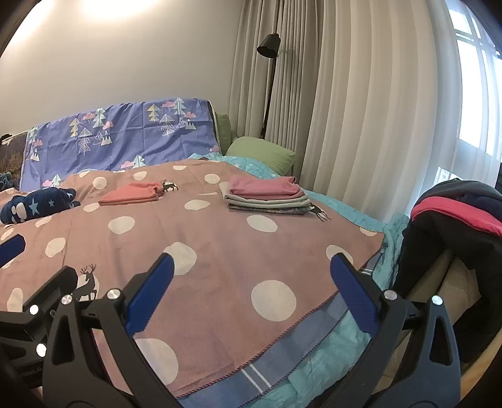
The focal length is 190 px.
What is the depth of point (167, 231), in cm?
36.9
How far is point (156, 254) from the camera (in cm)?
30.9
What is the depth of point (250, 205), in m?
0.462
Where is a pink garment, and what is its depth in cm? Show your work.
Location: (243, 186)
Edge pixels: (229, 186), (300, 188)
Apparent size = sqrt((300 - 229)^2 + (188 - 186)^2) = 71 px
Physical size: about 19.0 cm
Distance = focal length * physical size / apparent size = 190 * 19.0 / 71 = 50.8 cm
